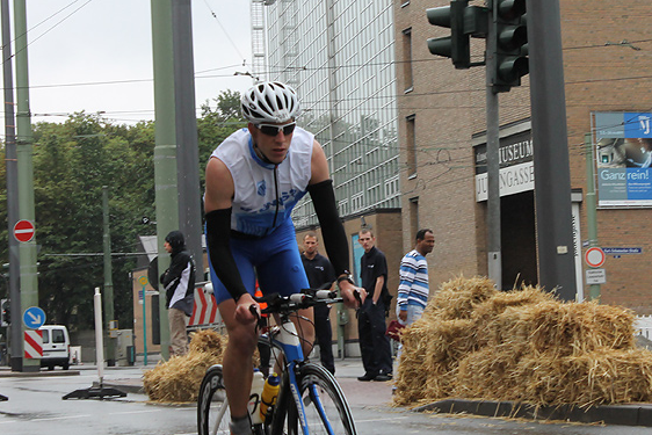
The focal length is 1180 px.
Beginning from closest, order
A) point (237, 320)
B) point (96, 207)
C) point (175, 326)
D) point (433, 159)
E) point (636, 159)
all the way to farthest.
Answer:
1. point (237, 320)
2. point (175, 326)
3. point (636, 159)
4. point (433, 159)
5. point (96, 207)

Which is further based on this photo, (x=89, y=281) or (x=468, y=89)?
(x=89, y=281)

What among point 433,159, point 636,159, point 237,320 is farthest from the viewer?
point 433,159

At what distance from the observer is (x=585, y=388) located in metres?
9.17

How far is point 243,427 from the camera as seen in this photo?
542 cm

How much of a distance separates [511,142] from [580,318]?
27.2 meters

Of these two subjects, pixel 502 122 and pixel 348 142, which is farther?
pixel 348 142

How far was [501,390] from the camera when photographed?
1003 cm

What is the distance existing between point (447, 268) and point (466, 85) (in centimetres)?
624

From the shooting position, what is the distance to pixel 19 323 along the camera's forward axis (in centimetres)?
3277

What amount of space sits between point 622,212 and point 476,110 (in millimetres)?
6725

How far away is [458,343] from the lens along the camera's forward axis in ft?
35.9

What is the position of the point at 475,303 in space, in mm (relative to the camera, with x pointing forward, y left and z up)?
(11098, -1400, -807)

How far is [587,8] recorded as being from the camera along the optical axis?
34192 mm

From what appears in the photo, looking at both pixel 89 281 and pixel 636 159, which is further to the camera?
pixel 89 281

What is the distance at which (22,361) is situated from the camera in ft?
110

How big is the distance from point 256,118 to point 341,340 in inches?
1177

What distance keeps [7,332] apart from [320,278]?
4048 cm

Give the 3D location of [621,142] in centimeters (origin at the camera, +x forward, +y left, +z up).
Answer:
(3408, -857, 219)

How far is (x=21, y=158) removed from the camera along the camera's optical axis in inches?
1174

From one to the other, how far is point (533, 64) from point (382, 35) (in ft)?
120

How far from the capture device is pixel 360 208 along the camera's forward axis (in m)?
53.4

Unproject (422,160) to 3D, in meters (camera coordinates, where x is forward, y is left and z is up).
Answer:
(42.65, -3.50, 2.05)
